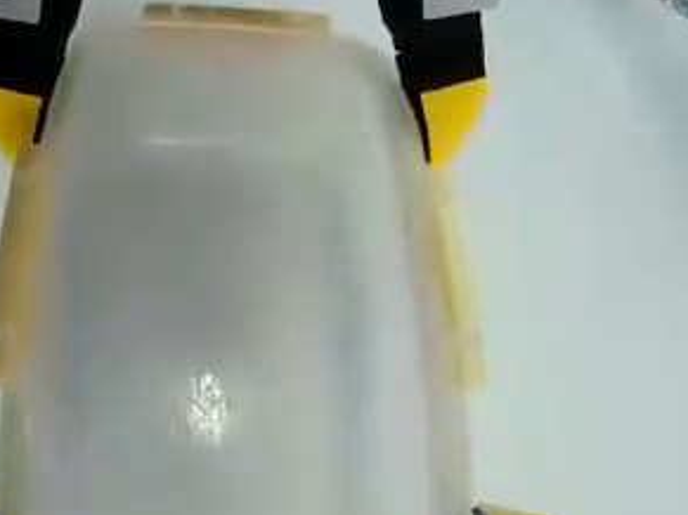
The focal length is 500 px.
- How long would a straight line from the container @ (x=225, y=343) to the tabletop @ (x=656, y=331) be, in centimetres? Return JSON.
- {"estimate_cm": 24.4}
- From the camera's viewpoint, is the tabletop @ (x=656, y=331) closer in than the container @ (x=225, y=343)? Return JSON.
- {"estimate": false}
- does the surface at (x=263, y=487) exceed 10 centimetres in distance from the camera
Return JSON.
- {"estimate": true}
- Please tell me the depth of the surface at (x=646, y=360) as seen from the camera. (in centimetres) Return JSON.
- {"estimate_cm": 24.3}
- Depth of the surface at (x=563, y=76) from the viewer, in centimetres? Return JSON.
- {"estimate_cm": 32.7}
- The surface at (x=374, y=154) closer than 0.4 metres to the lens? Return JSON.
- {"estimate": true}
